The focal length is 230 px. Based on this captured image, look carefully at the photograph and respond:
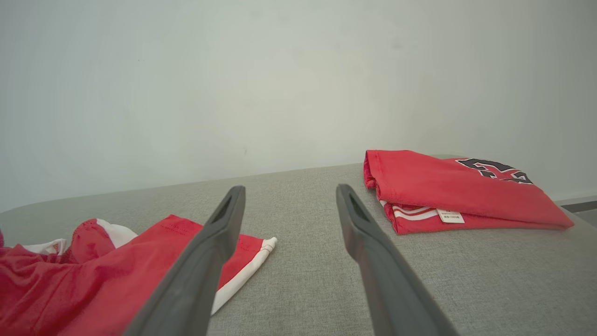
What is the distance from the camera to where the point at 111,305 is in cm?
18.7

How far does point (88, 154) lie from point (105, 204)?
1.024ft

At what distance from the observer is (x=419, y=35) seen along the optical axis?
0.480 m

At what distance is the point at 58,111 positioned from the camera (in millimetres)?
538

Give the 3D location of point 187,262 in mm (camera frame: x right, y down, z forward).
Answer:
(-34, 23, 68)

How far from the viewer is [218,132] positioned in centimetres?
56.8

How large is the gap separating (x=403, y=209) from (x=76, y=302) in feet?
1.114

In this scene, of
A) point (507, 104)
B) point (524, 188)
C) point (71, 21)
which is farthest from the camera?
point (507, 104)

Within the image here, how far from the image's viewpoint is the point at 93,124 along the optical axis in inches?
21.79

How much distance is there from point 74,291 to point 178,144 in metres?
0.449

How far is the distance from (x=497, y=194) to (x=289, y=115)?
1.406 ft

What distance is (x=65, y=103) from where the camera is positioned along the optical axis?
0.530 metres

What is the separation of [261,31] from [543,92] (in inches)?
27.19

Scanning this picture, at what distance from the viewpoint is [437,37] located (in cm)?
48.2

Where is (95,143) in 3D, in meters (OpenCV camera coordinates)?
(-0.537, -0.111, 0.575)

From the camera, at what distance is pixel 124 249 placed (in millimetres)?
222

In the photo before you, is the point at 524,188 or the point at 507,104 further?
the point at 507,104

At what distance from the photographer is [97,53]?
485 mm

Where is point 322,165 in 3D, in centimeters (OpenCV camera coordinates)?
(6.2, -5.5, 60.9)

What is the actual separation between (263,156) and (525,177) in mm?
505

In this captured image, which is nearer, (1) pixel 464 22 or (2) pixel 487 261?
(2) pixel 487 261

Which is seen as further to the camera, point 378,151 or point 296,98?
point 296,98

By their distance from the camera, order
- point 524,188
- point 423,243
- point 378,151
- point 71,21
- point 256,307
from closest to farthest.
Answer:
point 256,307
point 423,243
point 524,188
point 378,151
point 71,21
